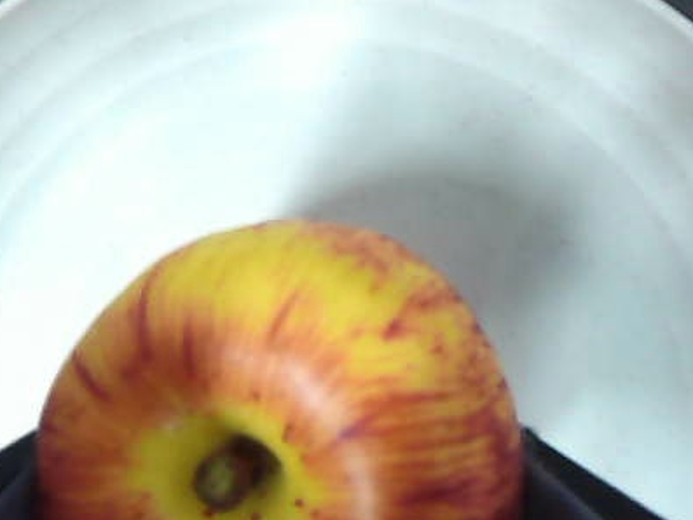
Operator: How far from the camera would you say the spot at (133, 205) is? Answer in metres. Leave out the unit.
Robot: 0.171
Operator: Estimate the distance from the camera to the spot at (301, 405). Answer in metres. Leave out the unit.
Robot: 0.090
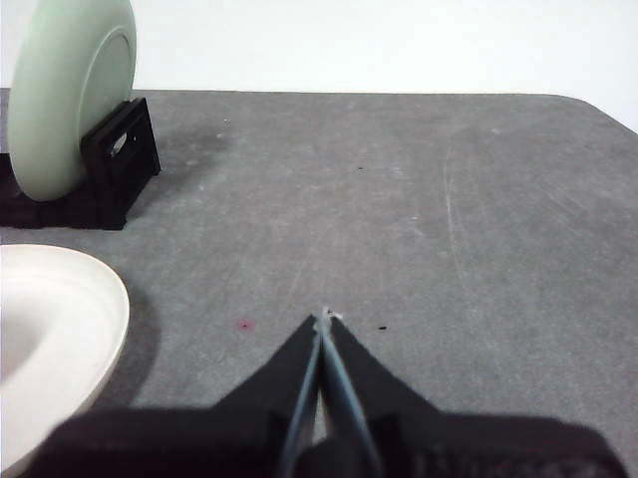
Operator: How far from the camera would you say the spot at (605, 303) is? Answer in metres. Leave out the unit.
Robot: 0.315
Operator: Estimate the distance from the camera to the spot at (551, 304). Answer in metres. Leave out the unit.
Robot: 0.313
